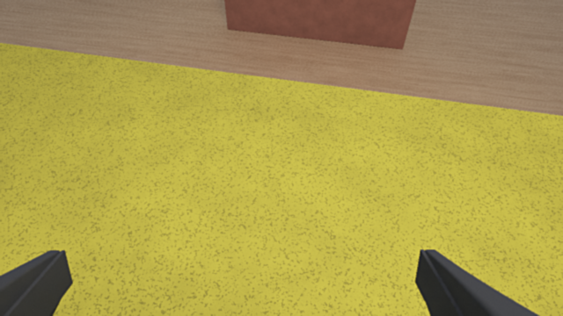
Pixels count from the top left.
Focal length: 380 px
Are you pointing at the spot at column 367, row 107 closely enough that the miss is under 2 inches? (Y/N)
N

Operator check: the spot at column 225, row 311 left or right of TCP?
Easy: left.

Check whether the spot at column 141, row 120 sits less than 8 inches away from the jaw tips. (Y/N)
N

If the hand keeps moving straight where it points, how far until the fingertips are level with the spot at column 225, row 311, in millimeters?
Roughly 146 millimeters.

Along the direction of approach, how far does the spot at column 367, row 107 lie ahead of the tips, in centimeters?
Approx. 38.0 centimeters.

